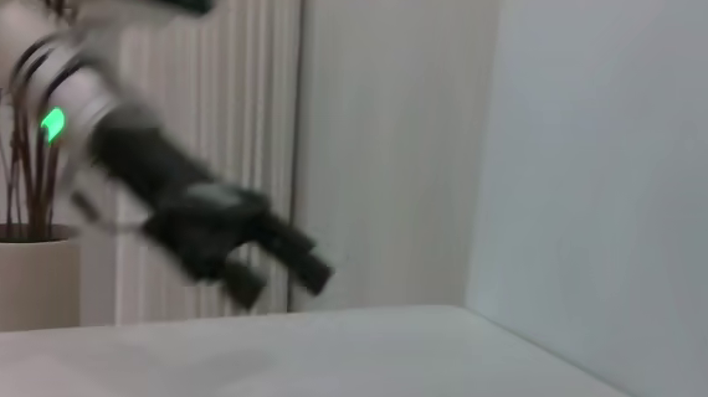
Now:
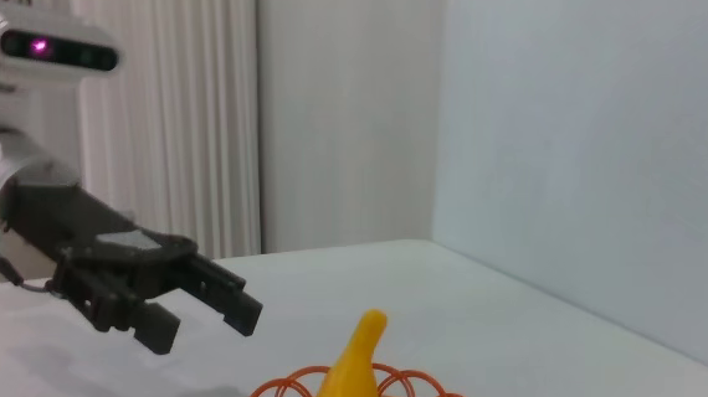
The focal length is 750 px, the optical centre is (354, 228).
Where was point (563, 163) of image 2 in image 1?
[610, 237]
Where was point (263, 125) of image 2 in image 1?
[300, 180]
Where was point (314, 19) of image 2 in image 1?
[357, 78]
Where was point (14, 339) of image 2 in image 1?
[34, 390]
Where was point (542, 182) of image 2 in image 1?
[586, 256]
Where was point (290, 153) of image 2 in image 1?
[325, 208]
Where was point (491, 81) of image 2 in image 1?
[536, 149]
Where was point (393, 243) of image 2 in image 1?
[426, 309]
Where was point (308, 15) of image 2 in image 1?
[351, 74]
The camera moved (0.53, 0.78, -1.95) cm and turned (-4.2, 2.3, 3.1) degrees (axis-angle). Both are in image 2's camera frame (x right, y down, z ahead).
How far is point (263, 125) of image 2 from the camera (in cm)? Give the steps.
Match in image 1: (300, 180)
Lens distortion: small
Without the rotation = (300, 180) rotated by (4.2, -2.3, -3.1) degrees = (265, 128)
Shift in y = 128 - 125 = 3 px, too small to triangulate
Estimated depth: about 178.0 cm
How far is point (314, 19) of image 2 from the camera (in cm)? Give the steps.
Match in image 1: (357, 78)
Lens distortion: small
Without the rotation = (357, 78) rotated by (4.2, -2.3, -3.1) degrees = (317, 21)
Shift in x = 317 - 314 = 3 px, too small to triangulate
Estimated depth: about 143.3 cm
